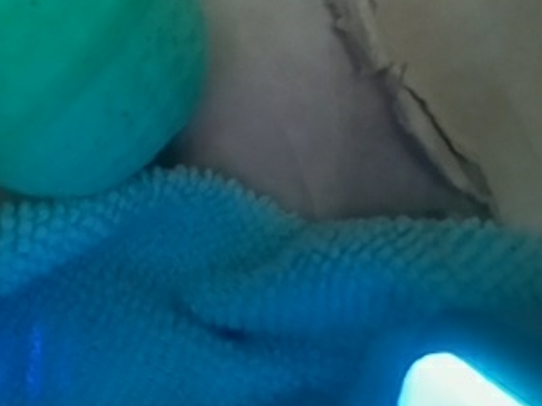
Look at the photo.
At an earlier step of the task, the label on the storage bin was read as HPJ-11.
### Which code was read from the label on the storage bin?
HPJ-11

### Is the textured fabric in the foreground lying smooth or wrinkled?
Wrinkled

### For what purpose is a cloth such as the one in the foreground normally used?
It is normally used for wiping or drying surfaces.

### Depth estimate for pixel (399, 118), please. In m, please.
0.126 meters.

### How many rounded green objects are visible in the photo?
There is one rounded green object visible.

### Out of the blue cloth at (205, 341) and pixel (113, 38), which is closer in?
Pixel (113, 38).

